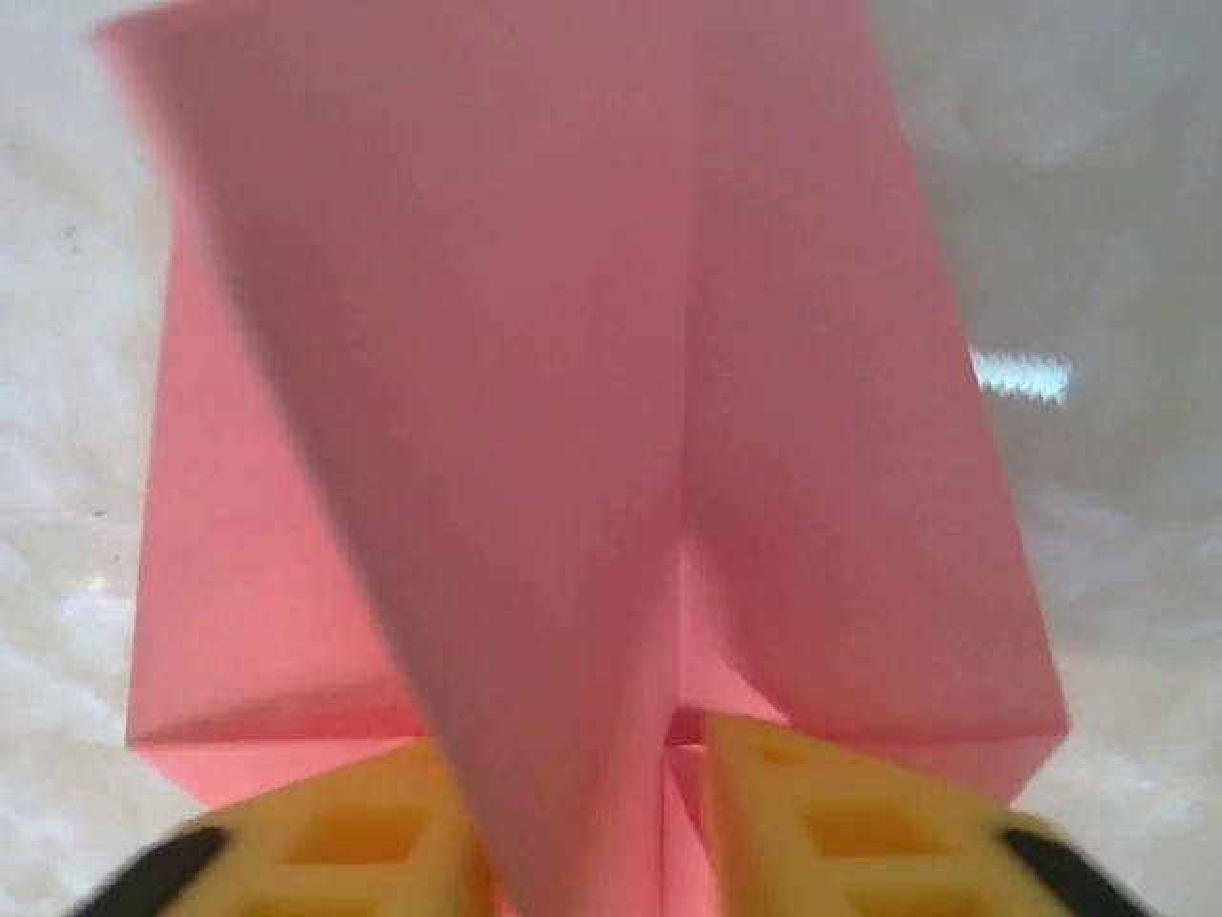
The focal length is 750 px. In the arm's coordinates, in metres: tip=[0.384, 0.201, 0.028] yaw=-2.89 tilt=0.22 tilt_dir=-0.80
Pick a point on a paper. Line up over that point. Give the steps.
Paper: at (579, 277)
Going straight down, the gripper lands at: (629, 676)
Gap right in the picture: about -0.006 m
Gap up in the picture: about 0.056 m
Picture right, in the arm's axes = (cos(yaw), sin(yaw)) = (cos(-2.89), sin(-2.89)) = (-0.969, -0.249)
Picture up, in the arm's axes = (-sin(yaw), cos(yaw)) = (0.249, -0.969)
Move = gap right * picture right + gap up * picture up = -0.006 * (-0.969, -0.249) + 0.056 * (0.249, -0.969) = (0.020, -0.053) m
Target = tip + move = (0.384, 0.201) + (0.020, -0.053) = (0.404, 0.148) m
Length of the move = sqrt(0.020^2 + (-0.053)^2) = 0.057 m
Lined up before moving (within 0.02 m)? 0.057 >= 0.02, so no
